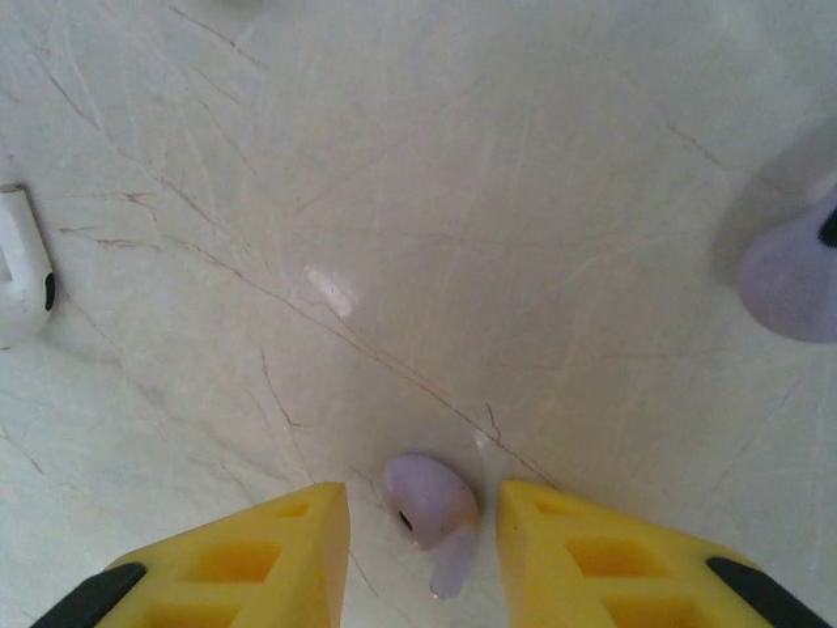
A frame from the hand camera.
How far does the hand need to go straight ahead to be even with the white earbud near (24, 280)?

2.1 centimeters

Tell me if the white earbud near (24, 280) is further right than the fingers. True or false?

False

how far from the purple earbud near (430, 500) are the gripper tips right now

0.6 centimeters

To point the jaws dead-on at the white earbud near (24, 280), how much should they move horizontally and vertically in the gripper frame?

7.5 centimeters to the left / 3.6 centimeters up

